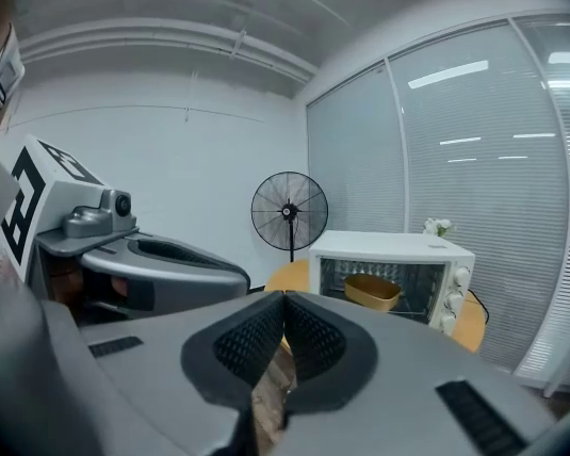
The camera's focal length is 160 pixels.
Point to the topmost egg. no topmost egg visible
Locate a microwave with one point. x=388, y=246
